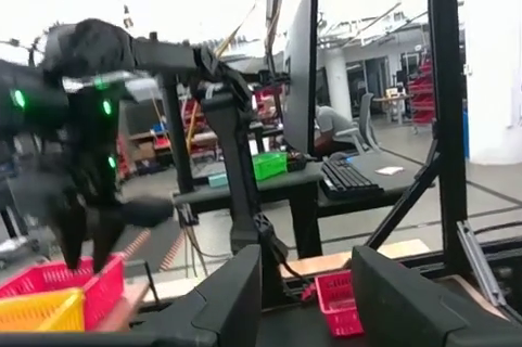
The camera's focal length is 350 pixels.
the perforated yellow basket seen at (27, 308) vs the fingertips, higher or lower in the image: lower
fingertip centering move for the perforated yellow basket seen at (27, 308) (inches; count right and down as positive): -11.7, 7.9
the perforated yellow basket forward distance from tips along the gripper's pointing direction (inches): 9.3
